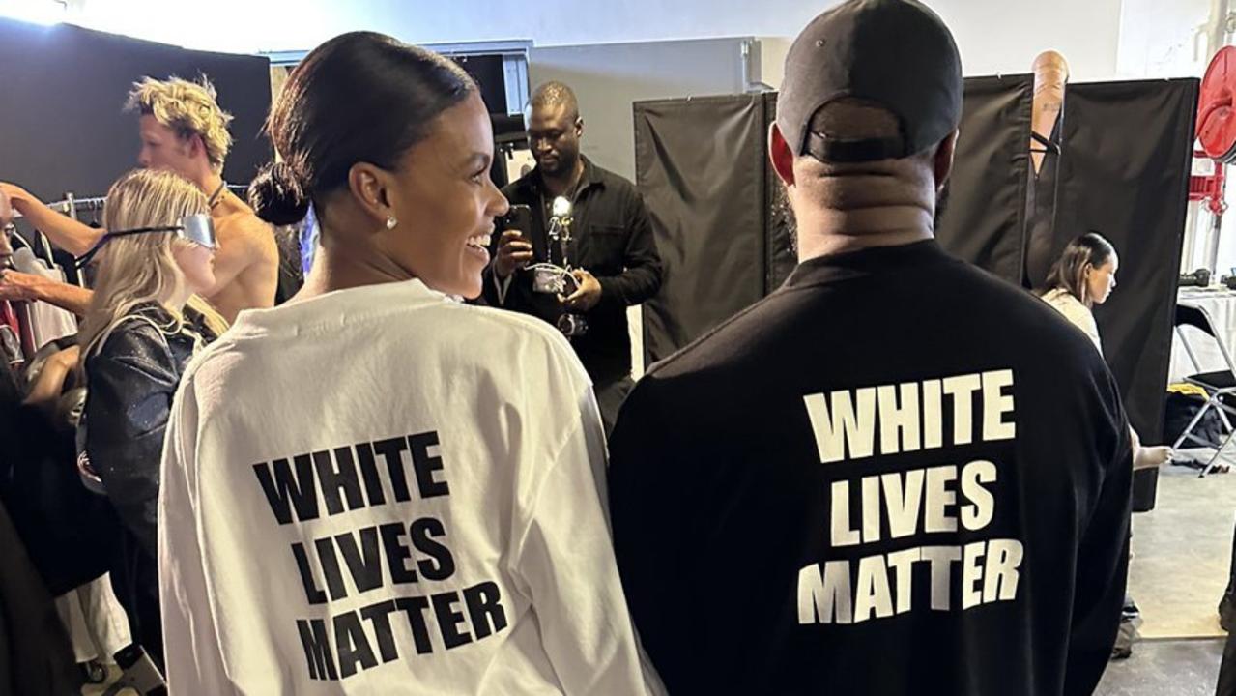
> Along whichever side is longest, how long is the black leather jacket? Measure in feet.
1.9 feet
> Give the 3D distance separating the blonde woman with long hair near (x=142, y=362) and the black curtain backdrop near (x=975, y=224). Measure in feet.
9.9 feet
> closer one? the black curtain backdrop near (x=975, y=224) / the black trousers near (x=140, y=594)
the black trousers
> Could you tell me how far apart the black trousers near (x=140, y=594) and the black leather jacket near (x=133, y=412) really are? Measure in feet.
1.7 feet
